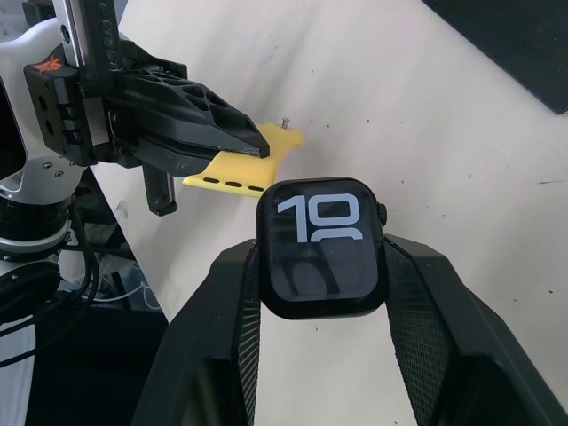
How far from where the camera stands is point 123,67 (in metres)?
0.14

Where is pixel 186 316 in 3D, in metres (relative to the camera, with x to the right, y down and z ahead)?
(-0.018, 0.019, 0.065)

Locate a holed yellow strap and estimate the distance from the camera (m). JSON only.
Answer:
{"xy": [244, 164], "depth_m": 0.117}

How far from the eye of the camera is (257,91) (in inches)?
10.66

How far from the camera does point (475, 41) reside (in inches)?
6.27

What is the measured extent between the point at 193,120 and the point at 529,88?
13.4cm

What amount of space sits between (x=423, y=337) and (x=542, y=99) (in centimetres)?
12.2

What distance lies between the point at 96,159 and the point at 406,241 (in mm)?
129

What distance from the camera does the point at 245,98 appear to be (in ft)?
0.92

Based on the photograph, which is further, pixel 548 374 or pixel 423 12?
pixel 423 12

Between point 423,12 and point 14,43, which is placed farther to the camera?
point 423,12

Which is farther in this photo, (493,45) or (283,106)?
(283,106)

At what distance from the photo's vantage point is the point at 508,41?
0.488 feet

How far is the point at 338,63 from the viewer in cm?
21.8

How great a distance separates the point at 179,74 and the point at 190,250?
0.500 ft

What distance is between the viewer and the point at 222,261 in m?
0.08

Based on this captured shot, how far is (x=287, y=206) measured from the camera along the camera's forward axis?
3.87 inches

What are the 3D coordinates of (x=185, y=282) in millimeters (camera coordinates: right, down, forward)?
(-78, 55, 277)
